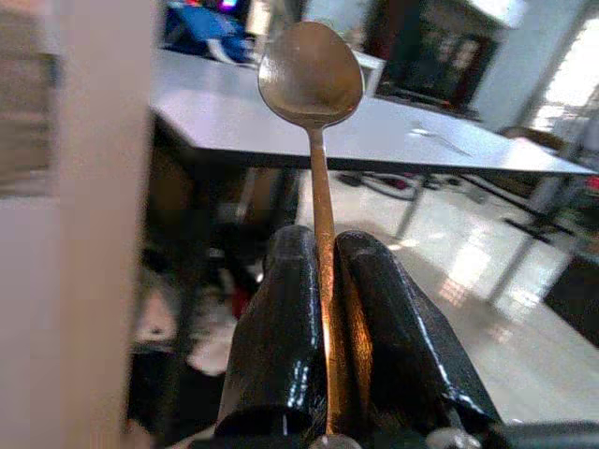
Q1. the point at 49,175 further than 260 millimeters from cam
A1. Yes.

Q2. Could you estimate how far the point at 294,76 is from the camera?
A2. 140 millimeters.

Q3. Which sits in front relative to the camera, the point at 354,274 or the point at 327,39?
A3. The point at 354,274.

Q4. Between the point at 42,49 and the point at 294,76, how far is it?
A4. 344 millimeters.

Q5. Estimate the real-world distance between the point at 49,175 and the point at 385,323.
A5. 473 millimeters.

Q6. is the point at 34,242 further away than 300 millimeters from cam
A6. Yes.

